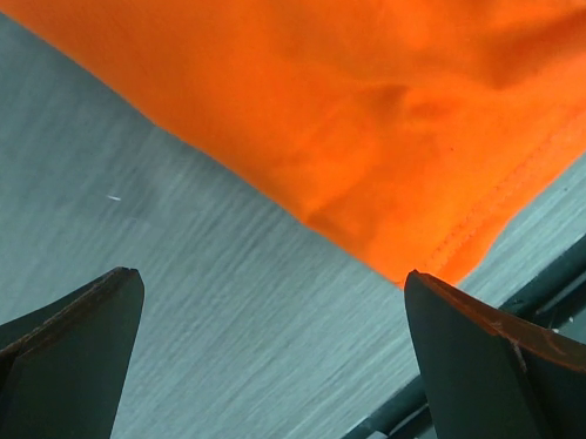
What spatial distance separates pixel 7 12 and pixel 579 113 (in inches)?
7.19

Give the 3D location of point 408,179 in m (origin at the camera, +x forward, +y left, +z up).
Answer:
(0.170, -0.042, 0.015)

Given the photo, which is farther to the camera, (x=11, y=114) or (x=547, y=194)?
(x=547, y=194)

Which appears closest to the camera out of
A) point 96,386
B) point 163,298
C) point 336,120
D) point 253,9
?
point 96,386

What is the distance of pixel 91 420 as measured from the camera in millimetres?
108

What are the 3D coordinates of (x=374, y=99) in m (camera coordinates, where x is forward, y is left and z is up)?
(0.155, -0.027, 0.040)

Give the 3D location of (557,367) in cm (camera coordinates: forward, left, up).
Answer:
(7.1, -4.1, -2.3)

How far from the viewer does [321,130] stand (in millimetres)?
158

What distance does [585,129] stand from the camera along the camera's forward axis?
0.543 feet

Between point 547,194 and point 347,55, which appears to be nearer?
point 347,55

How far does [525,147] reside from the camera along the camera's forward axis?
0.167 meters

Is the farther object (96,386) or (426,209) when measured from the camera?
(426,209)

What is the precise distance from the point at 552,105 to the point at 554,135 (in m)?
0.012

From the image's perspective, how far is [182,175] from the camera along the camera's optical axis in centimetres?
16.2

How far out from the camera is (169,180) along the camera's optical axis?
0.532 ft

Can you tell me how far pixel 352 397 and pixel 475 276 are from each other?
0.295 ft

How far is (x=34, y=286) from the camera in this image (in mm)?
175

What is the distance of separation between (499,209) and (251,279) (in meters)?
0.102

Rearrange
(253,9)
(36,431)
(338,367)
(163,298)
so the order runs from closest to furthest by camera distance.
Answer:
(36,431) → (253,9) → (163,298) → (338,367)

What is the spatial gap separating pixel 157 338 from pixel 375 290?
0.097 meters

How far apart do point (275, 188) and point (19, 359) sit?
0.337 ft

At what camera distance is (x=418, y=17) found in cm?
14.1

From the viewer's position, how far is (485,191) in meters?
0.175
